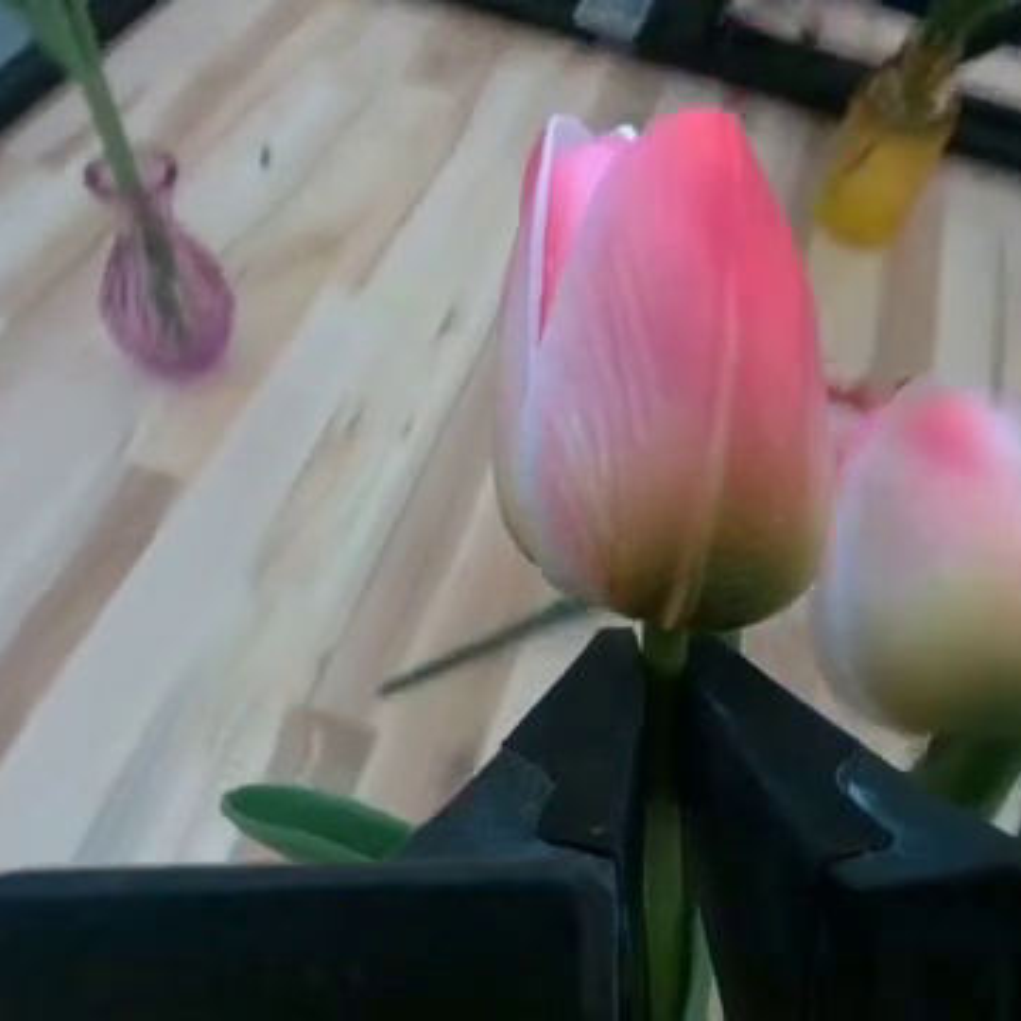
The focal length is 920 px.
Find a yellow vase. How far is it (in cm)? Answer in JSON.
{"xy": [894, 131], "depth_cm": 55.6}
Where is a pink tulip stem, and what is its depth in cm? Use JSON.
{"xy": [662, 642], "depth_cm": 9.8}
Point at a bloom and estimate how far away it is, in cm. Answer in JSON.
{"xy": [662, 429], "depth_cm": 9.4}
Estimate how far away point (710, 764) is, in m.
0.083
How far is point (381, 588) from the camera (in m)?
0.422
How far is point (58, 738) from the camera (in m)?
0.364
